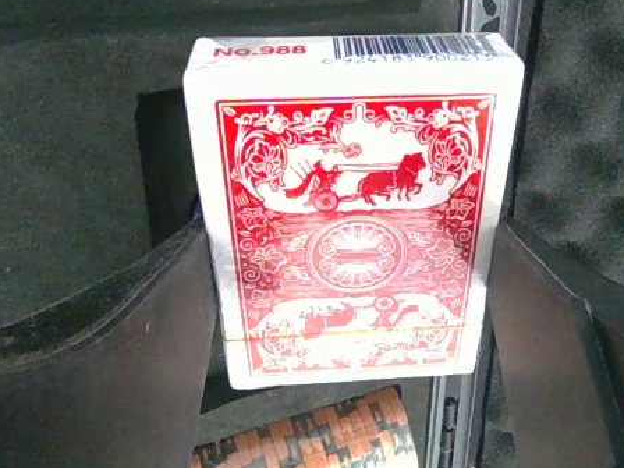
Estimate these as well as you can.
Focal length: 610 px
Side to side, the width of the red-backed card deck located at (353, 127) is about 6.3 cm.
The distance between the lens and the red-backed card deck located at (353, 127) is 11.7 cm.
